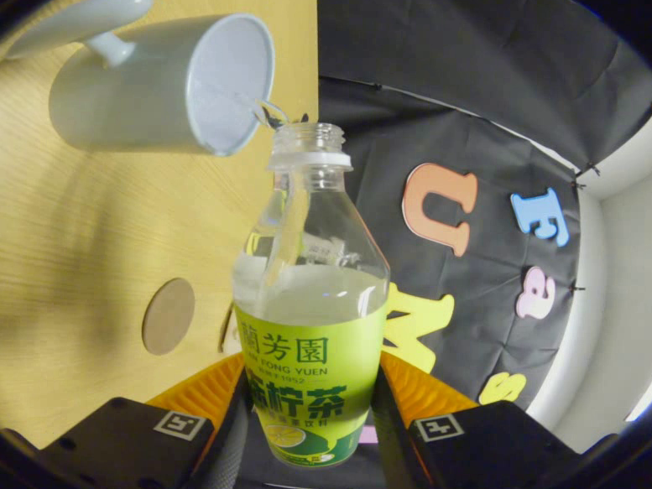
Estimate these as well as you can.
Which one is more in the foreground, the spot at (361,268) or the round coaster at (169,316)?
The spot at (361,268)

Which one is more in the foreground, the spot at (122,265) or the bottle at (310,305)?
The bottle at (310,305)

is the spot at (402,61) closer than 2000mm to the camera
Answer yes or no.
Yes

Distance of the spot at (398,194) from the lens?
Roughly 822mm

